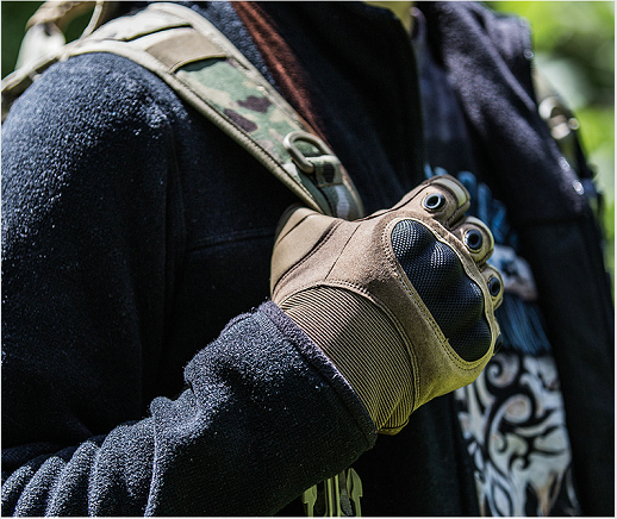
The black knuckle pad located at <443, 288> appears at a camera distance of 55.1 cm.
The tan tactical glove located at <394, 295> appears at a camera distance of 54.1 cm.
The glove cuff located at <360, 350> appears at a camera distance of 53.5 cm.
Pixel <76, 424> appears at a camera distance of 56.3 cm.
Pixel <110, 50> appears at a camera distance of 61.1 cm.
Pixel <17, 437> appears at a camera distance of 56.6 cm.
